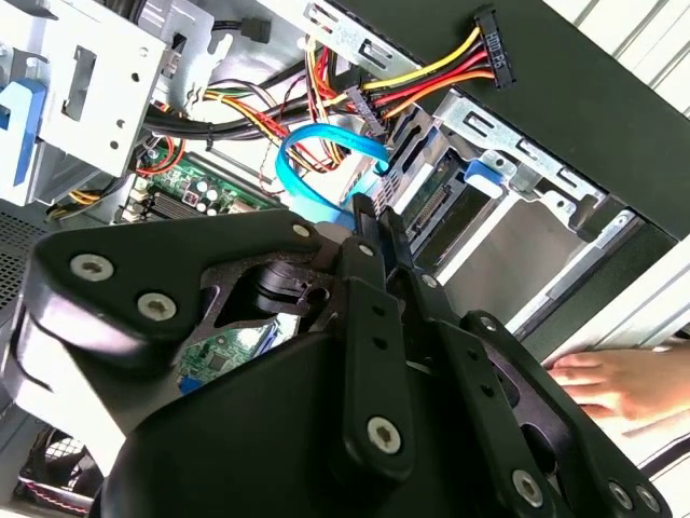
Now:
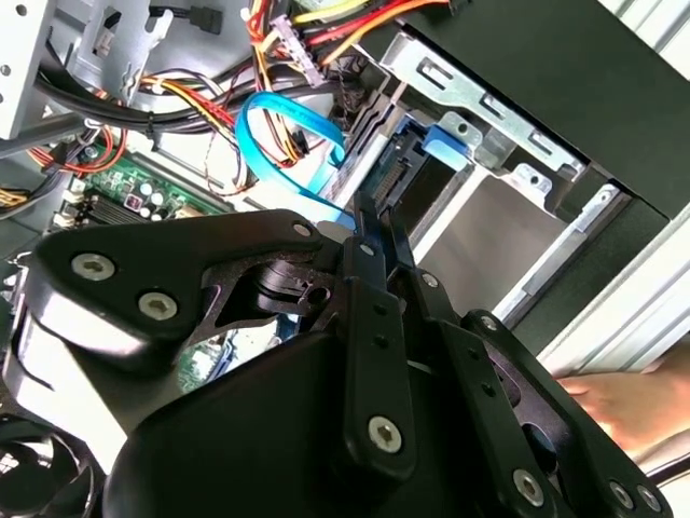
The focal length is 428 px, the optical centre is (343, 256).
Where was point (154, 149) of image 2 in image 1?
[208, 149]
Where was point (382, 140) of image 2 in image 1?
[428, 169]
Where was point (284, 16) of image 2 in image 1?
[356, 87]
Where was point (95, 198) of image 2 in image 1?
[157, 194]
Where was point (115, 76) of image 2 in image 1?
[181, 93]
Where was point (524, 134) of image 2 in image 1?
[553, 171]
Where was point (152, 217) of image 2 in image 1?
[208, 211]
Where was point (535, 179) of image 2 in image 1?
[561, 203]
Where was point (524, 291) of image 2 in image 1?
[547, 296]
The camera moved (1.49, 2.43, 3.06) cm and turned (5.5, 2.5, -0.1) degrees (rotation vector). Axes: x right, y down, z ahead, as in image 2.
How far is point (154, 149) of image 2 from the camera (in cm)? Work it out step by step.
Same point in image 1: (208, 149)
Lens distortion: small
Corrected for the turn = (208, 149) rotated by (-5.5, -2.5, 0.1) degrees = (190, 190)
Disparity in y = 190 − 149 = 41 px
Pixels from centre = 190 − 256 = -66 px
Depth = (focal length × move down − pixels from centre × move ahead) ÷ disparity = (428 × 2.43 − (-66) × 3.06) ÷ 41 = (1040.04 − (-201.96)) ÷ 41 = 1242 ÷ 41 = 30.3 cm
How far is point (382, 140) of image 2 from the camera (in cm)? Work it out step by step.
Same point in image 1: (428, 169)
Lens distortion: small
Corrected for the turn = (428, 169) rotated by (-5.5, -2.5, 0.1) degrees = (408, 212)
Disparity in y = 212 − 140 = 72 px
Pixels from centre = 212 − 256 = -44 px
Depth = (focal length × move down − pixels from centre × move ahead) ÷ disparity = (428 × 2.43 − (-44) × 3.06) ÷ 72 = (1040.04 − (-134.64)) ÷ 72 = 1174.68 ÷ 72 = 16.3 cm
